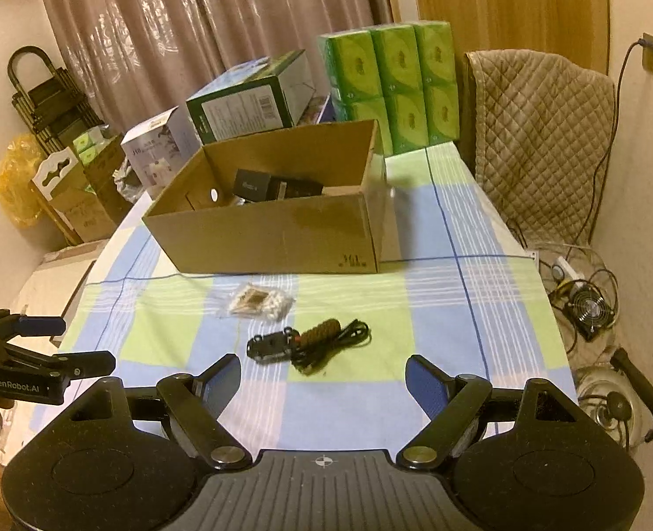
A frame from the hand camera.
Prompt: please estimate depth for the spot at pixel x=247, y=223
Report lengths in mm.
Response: ~400 millimeters

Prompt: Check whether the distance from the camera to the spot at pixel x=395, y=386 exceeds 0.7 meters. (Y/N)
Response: N

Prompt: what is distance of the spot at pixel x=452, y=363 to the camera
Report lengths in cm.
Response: ~32.3 centimeters

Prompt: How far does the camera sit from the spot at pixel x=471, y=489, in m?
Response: ~0.043 meters

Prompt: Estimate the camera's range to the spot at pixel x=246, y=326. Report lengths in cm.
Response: ~42.0 centimeters

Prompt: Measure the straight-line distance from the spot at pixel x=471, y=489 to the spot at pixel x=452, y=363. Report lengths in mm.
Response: ~307 millimeters

